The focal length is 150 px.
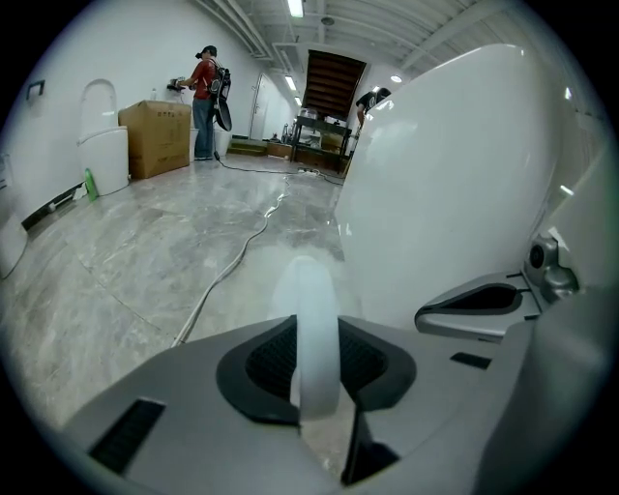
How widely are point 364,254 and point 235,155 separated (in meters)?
2.899

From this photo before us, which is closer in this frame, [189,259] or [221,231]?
[189,259]

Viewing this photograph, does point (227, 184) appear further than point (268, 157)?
No

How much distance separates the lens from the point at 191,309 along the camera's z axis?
23.8 centimetres

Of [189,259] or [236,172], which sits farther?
[236,172]

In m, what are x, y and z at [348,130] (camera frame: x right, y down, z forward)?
(0.661, -2.019, 2.092)

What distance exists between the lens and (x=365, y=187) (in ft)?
1.489

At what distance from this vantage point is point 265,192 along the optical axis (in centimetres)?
85.3

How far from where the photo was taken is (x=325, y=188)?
4.291 ft

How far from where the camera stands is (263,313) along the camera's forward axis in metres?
0.281

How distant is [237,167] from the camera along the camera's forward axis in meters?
1.316

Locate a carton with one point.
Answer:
(156, 136)

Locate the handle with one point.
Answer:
[316,330]

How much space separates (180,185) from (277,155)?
2.593 m

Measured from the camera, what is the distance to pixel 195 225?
45.1 cm

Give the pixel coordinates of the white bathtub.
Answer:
(455, 175)

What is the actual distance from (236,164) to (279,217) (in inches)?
53.18

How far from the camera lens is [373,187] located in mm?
391

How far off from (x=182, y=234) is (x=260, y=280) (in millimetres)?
336

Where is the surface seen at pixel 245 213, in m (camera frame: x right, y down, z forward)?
(-0.285, -0.145, 0.599)
